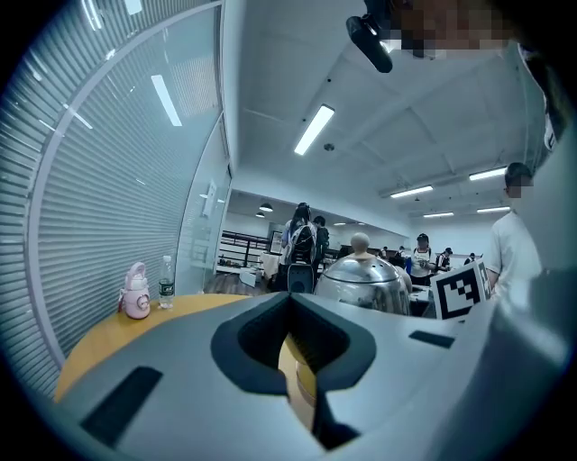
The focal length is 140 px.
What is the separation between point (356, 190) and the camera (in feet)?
14.422

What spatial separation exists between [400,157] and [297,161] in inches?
113.90

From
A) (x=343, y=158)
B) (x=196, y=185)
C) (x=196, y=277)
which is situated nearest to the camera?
(x=196, y=185)

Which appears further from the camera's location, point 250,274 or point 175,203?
point 250,274

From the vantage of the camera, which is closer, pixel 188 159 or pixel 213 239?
pixel 188 159

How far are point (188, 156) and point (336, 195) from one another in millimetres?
4061

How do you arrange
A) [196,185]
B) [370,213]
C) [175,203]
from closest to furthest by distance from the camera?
[175,203], [196,185], [370,213]

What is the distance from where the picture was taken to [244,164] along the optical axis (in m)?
3.269

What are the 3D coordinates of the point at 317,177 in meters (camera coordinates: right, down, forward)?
(0.908, -1.557, 3.945)

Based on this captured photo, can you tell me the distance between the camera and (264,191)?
3.449 meters

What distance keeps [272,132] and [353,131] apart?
1.878 m

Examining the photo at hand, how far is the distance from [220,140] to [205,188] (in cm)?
67.3

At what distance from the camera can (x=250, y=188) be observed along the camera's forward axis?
3.325 m

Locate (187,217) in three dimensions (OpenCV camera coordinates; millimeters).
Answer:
(-966, -109, 1139)

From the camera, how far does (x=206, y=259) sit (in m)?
2.111

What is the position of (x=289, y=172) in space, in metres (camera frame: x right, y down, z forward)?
(0.052, -1.598, 3.675)

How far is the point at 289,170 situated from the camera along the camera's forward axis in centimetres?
367.4

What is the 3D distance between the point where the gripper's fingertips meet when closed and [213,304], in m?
0.702

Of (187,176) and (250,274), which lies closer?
(187,176)

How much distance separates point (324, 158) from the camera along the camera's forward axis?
3.648 metres

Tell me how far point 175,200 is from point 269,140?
10.012 feet

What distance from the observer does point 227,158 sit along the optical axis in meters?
2.070

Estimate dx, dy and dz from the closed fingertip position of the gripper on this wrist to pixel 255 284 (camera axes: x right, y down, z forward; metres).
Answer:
(-0.746, 1.213, 2.812)

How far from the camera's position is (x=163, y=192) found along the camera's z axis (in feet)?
2.221

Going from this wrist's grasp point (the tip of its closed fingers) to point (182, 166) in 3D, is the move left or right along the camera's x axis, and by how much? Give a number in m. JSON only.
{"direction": "left", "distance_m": 0.806}

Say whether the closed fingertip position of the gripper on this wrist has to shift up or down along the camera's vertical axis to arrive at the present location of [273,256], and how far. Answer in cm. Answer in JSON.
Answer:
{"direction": "down", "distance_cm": 48.5}

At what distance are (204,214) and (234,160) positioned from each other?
158.2 centimetres
